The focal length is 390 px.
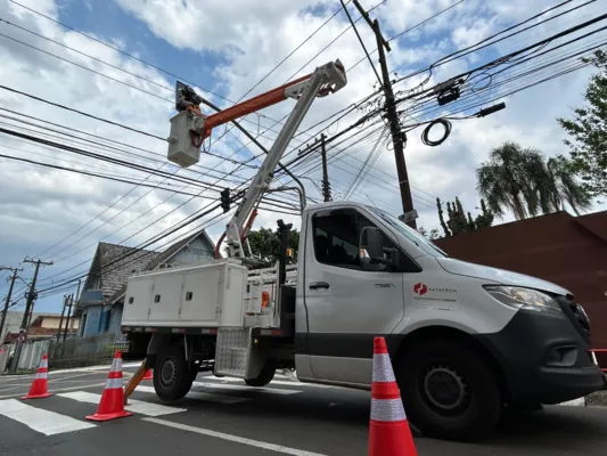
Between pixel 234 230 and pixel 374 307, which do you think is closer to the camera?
pixel 374 307

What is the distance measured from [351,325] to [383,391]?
179cm

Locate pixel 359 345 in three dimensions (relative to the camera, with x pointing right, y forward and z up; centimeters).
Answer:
(62, 435, -131)

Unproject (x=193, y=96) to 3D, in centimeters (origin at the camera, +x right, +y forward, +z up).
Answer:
(-268, 938, 318)

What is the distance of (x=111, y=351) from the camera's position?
66.6 feet

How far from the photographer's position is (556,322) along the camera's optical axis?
364 centimetres

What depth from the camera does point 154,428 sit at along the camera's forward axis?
15.0 ft

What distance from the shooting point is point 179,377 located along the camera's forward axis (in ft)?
19.9

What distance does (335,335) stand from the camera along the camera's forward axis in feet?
14.9

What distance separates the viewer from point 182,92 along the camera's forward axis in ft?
30.4

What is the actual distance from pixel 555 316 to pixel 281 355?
3217 millimetres

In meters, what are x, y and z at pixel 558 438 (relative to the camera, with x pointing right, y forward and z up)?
(2.38, 3.68, -1.96)

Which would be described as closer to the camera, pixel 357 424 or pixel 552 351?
pixel 552 351

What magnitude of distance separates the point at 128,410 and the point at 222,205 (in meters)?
8.25

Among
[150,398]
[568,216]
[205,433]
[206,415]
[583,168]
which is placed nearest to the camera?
[205,433]

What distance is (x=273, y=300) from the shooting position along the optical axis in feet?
17.6

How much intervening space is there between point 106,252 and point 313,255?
27478mm

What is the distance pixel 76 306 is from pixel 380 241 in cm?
3111

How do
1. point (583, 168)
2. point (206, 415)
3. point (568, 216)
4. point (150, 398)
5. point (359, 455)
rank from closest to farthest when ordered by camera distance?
point (359, 455) → point (206, 415) → point (150, 398) → point (568, 216) → point (583, 168)

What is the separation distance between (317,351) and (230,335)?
1.48 meters

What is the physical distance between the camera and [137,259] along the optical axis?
2792 centimetres

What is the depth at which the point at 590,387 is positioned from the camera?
352 cm
